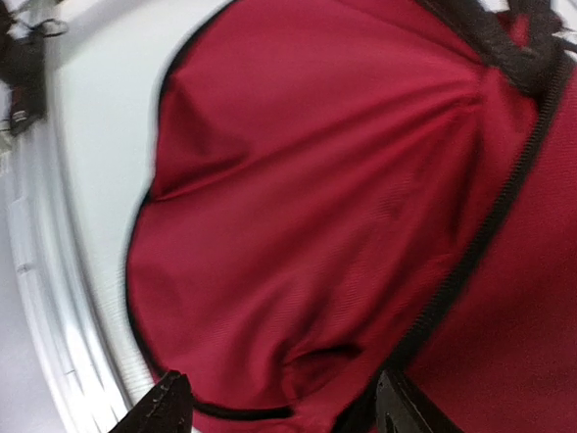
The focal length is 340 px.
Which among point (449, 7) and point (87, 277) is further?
point (87, 277)

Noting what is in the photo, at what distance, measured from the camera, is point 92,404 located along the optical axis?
0.881ft

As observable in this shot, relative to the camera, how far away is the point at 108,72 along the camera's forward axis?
361mm

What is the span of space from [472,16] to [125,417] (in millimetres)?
149

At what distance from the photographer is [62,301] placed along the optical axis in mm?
294

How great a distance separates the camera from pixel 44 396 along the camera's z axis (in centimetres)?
27.8

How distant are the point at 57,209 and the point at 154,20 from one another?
10.54 inches

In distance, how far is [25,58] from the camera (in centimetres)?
32.6

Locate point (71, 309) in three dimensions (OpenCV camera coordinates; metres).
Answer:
(-0.225, 0.096, 0.291)

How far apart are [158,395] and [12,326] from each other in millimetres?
388

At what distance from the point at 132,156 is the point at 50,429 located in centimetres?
33.5

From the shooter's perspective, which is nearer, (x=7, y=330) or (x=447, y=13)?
(x=447, y=13)

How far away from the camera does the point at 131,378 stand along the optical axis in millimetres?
274

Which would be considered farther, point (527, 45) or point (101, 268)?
point (101, 268)

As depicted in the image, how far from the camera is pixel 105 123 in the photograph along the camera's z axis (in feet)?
1.122

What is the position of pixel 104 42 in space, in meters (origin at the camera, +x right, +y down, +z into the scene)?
(-0.253, -0.240, 0.376)

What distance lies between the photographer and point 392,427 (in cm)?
7.6

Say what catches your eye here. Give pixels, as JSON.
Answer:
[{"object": "black zipper", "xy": [491, 226]}]
